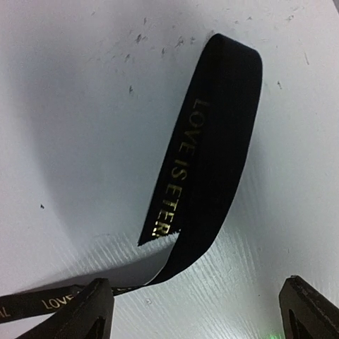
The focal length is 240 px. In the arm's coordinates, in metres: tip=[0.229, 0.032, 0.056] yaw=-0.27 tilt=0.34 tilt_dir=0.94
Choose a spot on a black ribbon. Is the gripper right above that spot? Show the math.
Black ribbon: at (208, 135)
Spot straight below the gripper: (187, 235)
Gap right in the image ≈ 0.013 m
Gap up in the image ≈ 0.064 m
Image right, in the arm's axes = (cos(yaw), sin(yaw)) = (cos(-0.27), sin(-0.27)) = (0.964, -0.267)
Image up, in the arm's axes = (-sin(yaw), cos(yaw)) = (0.267, 0.964)
Move = gap right * image right + gap up * image up = 0.013 * (0.964, -0.267) + 0.064 * (0.267, 0.964) = (0.030, 0.058) m
Goal = tip + move = (0.229, 0.032) + (0.030, 0.058) = (0.259, 0.090) m
Length of the move = sqrt(0.030^2 + 0.058^2) = 0.065 m
Lined up (within 0.02 m)? 0.065 >= 0.02, so no
